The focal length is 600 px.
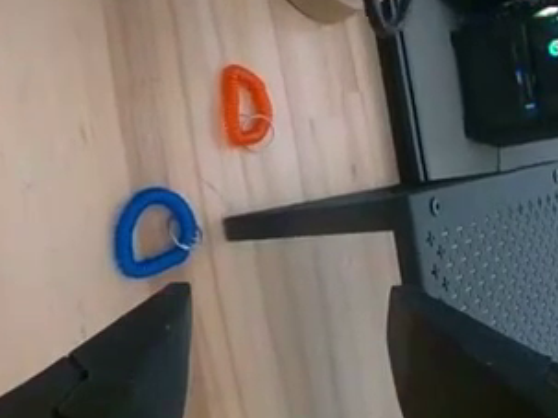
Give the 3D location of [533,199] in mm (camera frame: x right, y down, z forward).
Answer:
(161, -6, 388)

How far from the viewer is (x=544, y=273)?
1.274 ft

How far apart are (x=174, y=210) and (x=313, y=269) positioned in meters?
0.134

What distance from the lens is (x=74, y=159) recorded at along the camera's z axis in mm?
310

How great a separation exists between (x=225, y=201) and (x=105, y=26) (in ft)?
0.422

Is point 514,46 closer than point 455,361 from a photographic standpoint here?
No

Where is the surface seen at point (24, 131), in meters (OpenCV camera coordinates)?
(-0.128, -0.039, 0.292)

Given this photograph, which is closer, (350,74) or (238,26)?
(238,26)

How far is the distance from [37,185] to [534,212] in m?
0.300

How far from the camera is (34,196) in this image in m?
0.292

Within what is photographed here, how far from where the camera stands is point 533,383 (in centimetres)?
7.0

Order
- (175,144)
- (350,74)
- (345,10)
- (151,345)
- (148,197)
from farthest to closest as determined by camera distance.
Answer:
(350,74), (345,10), (175,144), (148,197), (151,345)

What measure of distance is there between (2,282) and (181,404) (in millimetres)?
217

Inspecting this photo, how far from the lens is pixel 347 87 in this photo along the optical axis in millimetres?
492

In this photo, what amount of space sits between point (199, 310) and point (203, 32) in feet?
0.583

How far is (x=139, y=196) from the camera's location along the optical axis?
13.04 inches

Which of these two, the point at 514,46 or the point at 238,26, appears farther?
the point at 514,46

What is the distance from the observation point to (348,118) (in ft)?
1.605

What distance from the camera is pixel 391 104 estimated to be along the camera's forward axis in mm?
530

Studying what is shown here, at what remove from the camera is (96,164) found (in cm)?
31.9

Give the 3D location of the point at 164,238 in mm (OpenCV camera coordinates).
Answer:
(-67, 17, 346)

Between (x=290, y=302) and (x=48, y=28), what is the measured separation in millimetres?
234

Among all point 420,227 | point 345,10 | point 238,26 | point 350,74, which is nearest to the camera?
point 420,227
